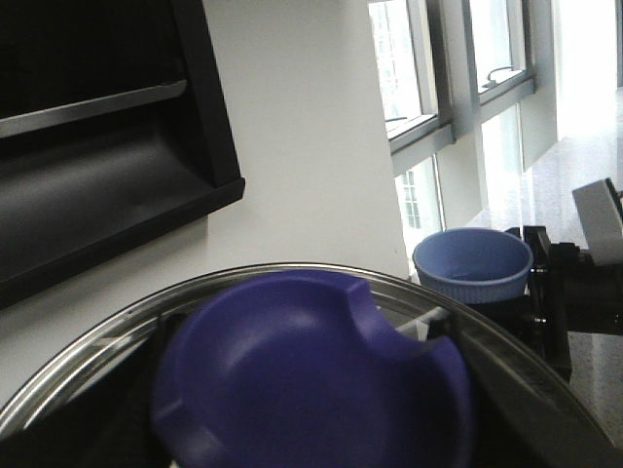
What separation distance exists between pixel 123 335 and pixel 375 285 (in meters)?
0.092

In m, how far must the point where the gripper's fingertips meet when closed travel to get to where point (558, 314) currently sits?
0.287

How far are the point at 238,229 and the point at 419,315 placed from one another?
1.403 feet

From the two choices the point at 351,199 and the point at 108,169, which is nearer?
the point at 108,169

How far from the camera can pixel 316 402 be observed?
9.1 centimetres

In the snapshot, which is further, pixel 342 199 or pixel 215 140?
pixel 342 199

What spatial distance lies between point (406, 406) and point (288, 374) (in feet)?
0.075

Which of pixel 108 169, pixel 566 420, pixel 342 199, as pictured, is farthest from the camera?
pixel 342 199

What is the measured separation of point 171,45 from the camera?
0.419m

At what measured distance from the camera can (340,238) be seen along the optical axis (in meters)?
0.749

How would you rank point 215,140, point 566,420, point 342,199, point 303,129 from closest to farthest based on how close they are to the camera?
point 566,420 < point 215,140 < point 303,129 < point 342,199

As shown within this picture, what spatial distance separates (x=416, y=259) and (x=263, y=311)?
321 mm

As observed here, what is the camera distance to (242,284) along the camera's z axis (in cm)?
10.2

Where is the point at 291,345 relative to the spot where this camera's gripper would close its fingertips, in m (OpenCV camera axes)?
(-0.004, -0.006, -0.018)

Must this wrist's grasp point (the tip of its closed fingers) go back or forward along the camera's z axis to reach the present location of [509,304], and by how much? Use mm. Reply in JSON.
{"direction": "forward", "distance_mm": 239}

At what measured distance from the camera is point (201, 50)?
0.431 meters

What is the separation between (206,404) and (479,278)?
1.166ft

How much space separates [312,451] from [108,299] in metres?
0.430

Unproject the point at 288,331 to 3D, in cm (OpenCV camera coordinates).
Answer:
(-0.5, 2.4, 10.0)

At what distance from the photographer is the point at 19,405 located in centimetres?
14.6

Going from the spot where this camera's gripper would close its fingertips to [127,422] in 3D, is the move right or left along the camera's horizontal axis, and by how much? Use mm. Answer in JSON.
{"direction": "left", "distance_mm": 28}

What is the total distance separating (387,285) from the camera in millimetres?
185

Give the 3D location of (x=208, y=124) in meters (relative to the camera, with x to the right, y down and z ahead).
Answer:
(-0.097, -0.085, 0.451)

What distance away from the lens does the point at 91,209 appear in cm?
39.9

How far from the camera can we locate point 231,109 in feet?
1.801

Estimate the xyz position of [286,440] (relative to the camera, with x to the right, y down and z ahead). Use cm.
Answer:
(-0.5, 4.0, 8.7)

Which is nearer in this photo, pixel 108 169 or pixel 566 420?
pixel 566 420
